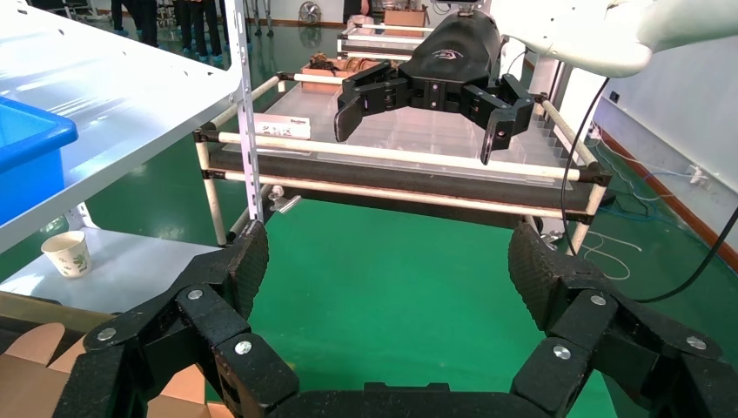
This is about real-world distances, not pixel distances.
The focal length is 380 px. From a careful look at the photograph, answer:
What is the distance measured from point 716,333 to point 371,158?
1655 mm

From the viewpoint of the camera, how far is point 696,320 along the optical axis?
1614 mm

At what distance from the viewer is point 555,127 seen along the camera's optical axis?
4.034 feet

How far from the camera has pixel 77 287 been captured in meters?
0.762

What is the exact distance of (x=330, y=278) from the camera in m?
0.652

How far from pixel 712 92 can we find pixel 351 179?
234.1cm

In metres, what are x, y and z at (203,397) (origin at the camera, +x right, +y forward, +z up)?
(-0.180, 0.405, -0.198)

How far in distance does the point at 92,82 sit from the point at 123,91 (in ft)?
0.186

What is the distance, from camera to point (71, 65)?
59.0 cm

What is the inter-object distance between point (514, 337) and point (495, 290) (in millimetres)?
96

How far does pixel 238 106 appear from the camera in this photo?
63.9cm

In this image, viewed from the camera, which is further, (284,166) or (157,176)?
(157,176)

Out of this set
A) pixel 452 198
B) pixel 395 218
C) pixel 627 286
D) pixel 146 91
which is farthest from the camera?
pixel 627 286

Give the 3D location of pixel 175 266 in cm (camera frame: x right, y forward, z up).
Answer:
(-42.8, 82.9, -11.7)

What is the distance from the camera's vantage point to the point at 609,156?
2897 millimetres

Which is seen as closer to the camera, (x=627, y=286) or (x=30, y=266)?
(x=30, y=266)

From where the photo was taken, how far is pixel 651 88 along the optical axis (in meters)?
2.626

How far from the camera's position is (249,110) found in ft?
2.134

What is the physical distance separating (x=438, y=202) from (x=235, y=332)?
95.7cm

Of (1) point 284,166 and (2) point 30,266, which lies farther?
(1) point 284,166

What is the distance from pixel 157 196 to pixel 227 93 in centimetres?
185.5

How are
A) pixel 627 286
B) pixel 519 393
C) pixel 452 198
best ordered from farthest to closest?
pixel 627 286
pixel 452 198
pixel 519 393

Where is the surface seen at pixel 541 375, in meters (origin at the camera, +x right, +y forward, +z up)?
(0.035, 0.077, -0.033)
